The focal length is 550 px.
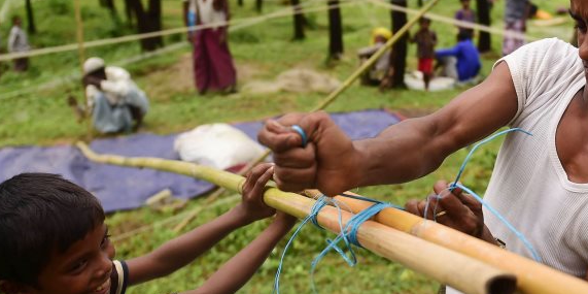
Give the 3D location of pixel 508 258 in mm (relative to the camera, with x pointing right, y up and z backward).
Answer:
(347, -180, -860)

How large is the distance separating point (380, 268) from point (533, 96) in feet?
8.41

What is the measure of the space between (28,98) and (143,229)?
20.3 feet

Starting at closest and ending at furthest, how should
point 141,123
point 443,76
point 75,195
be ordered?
point 75,195 → point 141,123 → point 443,76

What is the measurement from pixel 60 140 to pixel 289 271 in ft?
14.4

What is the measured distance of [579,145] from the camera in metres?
1.19

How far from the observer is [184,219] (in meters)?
4.56

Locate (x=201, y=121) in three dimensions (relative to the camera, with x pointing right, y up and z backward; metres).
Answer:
(-1.21, 0.34, -7.53)

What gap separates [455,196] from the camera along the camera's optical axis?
1.22 metres

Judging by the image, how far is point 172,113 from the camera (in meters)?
8.02

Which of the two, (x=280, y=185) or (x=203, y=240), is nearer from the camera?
(x=280, y=185)

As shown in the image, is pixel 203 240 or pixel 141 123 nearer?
pixel 203 240

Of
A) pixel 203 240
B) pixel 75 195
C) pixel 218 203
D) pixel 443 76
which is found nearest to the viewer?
pixel 75 195

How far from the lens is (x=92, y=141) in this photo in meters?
6.72

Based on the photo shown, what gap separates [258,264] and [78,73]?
31.8ft

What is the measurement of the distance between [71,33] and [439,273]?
17748 millimetres

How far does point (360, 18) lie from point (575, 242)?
17.2 metres

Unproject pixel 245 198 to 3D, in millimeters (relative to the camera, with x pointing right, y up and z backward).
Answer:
(-137, -150, -1629)

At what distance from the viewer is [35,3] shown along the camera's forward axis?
19721 millimetres

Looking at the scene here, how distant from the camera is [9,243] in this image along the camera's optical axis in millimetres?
1350

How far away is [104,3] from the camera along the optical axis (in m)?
20.2

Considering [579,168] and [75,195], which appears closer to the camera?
[579,168]

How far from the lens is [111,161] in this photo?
12.2ft
